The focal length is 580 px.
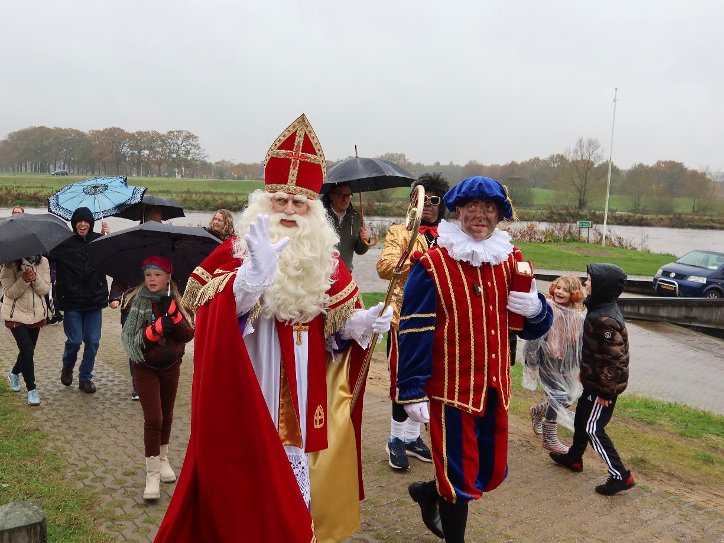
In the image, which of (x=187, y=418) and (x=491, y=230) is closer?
(x=491, y=230)

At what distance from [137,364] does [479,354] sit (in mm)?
2507

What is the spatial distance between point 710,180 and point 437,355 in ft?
195

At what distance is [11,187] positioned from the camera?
131ft

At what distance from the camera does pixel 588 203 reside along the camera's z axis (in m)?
44.8

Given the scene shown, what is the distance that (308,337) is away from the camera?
2.99 meters

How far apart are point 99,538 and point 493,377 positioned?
265 centimetres

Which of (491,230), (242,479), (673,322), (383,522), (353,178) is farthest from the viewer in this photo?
(673,322)

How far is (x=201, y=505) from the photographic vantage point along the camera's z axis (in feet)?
9.26

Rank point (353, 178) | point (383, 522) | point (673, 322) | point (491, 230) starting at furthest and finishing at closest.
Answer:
point (673, 322), point (353, 178), point (383, 522), point (491, 230)

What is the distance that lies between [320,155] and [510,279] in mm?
1282

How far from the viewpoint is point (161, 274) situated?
168 inches

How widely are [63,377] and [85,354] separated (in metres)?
0.38

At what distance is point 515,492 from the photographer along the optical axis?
15.1 feet

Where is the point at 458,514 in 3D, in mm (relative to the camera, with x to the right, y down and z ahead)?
(526, 1327, 3191)

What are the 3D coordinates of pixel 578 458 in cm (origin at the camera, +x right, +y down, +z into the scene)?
(185, 160, 498)

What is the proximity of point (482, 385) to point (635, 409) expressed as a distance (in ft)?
15.2

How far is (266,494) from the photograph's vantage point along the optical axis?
8.90 ft

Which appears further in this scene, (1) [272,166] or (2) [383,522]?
(2) [383,522]

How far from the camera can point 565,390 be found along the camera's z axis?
5.32m

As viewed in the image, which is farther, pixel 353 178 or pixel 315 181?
pixel 353 178

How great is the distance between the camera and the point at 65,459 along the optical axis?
4909mm

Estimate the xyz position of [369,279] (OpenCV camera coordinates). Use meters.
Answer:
(0.23, 0.22, 17.21)
